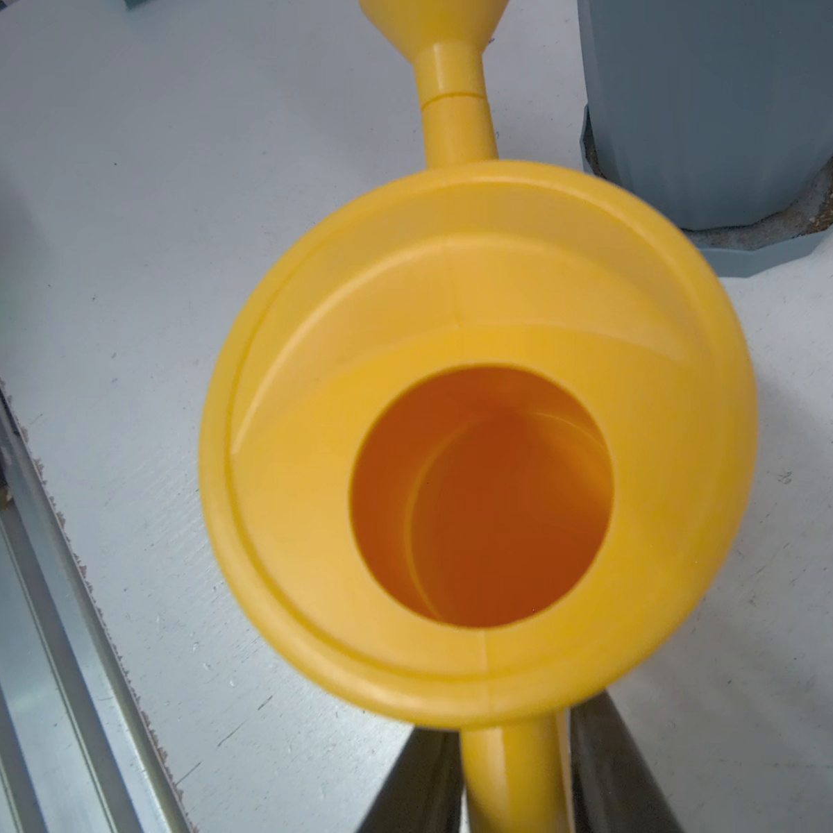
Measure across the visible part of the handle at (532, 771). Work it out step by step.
Physical size: about 1.5 cm
Opposite edges: (464, 775), (570, 770)
Size in the image = sqrt((570 - 464)^2 + (775 - 770)^2) = 106 px
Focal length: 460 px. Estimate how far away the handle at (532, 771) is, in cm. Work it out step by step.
Distance from the camera = focal length * physical size / size in the image = 460 * 1.5 / 106 = 6.5 cm
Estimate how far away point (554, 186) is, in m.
0.077
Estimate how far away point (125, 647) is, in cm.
18.6
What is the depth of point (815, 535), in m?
0.178
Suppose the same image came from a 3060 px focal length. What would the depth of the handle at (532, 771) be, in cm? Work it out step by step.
Distance from the camera = focal length * physical size / size in the image = 3060 * 1.5 / 106 = 43.3 cm
